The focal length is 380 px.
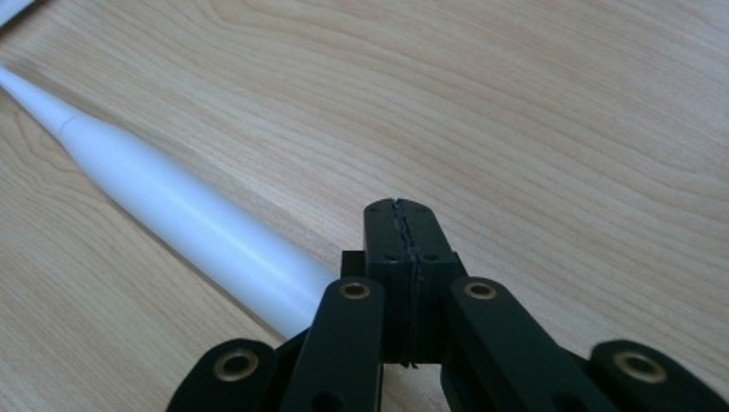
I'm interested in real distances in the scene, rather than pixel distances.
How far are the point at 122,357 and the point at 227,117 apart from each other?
101 millimetres

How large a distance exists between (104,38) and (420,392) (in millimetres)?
218

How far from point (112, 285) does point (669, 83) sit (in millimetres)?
249

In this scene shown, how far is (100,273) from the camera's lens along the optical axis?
13.8cm

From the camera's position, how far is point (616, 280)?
0.438 ft

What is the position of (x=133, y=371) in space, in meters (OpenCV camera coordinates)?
(-0.077, 0.056, 0.124)

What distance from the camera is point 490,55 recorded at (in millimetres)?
178

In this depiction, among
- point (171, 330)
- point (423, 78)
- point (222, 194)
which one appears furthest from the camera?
point (423, 78)

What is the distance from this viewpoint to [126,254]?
0.141 meters

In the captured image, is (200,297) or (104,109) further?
(104,109)

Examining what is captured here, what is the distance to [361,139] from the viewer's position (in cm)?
16.0

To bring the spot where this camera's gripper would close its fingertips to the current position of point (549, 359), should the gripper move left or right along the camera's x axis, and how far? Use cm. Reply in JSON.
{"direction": "right", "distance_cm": 1.8}

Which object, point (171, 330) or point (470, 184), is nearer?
point (171, 330)

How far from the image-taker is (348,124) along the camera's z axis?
16.3 centimetres

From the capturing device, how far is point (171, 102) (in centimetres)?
16.9

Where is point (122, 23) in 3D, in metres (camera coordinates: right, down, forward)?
(-0.124, -0.094, 0.191)

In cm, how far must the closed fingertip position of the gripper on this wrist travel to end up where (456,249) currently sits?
3.8

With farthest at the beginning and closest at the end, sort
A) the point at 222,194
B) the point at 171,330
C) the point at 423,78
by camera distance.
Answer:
the point at 423,78, the point at 222,194, the point at 171,330

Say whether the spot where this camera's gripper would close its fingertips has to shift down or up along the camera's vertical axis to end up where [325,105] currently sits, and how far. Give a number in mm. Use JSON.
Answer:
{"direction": "up", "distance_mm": 51}

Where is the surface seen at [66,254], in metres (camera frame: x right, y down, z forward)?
(-0.113, 0.019, 0.141)

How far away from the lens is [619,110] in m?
0.164

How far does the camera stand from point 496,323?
0.062 m

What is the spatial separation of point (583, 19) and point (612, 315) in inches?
5.74

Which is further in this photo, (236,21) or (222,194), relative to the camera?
(236,21)

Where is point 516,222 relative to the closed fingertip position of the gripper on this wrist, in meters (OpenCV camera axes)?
(0.050, 0.000, 0.031)

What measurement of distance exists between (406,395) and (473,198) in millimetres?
76
